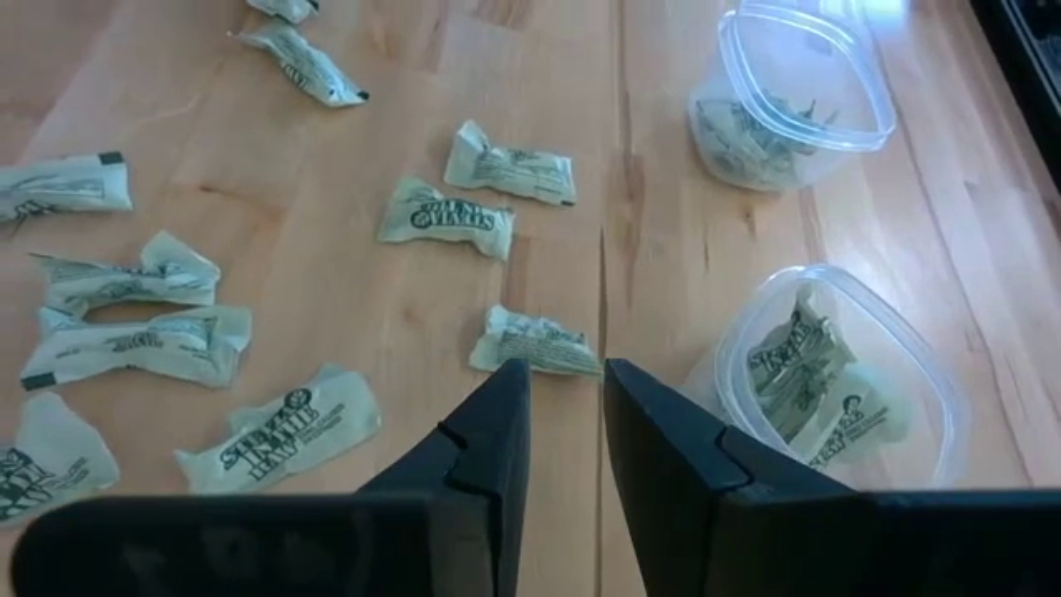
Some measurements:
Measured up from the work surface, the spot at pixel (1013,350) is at 0 in.
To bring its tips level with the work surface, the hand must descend 4 in.
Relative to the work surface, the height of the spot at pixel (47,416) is 1 in.
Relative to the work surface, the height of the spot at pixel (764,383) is 1 in.
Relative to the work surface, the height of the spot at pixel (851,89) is 2 in.
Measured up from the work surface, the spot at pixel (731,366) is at 2 in.
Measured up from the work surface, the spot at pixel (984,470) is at 0 in.
